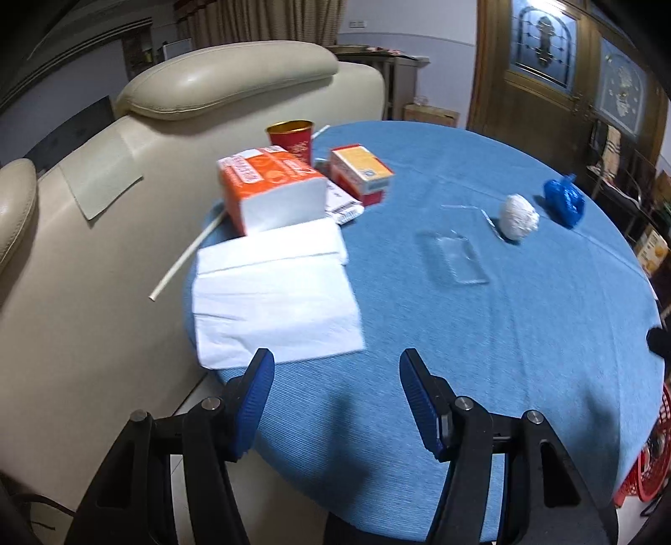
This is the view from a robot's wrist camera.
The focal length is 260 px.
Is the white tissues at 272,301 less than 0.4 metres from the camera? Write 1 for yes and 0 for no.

1

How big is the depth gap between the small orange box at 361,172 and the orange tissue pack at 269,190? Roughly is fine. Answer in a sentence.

Measured from the camera, the small orange box at 361,172 sits behind the orange tissue pack at 269,190 by 0.07 metres.

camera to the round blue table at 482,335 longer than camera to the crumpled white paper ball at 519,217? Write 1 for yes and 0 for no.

0

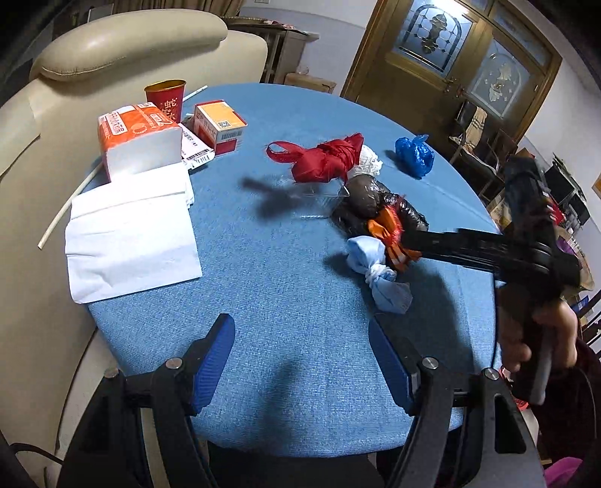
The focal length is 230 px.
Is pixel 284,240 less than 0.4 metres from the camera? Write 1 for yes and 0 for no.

1

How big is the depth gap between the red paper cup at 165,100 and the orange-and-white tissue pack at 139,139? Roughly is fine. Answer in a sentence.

Measured from the camera, the red paper cup at 165,100 sits behind the orange-and-white tissue pack at 139,139 by 0.08 metres.

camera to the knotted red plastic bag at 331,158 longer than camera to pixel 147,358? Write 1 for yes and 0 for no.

1

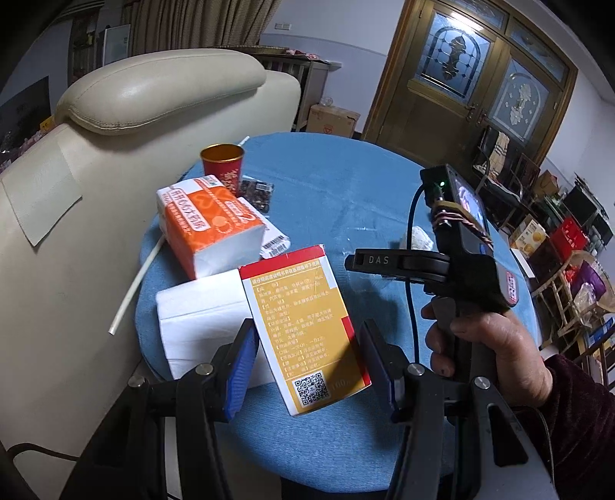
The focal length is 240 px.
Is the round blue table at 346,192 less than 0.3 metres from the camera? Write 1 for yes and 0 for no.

0

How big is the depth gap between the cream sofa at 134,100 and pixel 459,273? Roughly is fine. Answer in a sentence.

Measured from the camera, the cream sofa at 134,100 sits behind pixel 459,273 by 0.07 metres.

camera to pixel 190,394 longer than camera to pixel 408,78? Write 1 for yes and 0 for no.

0

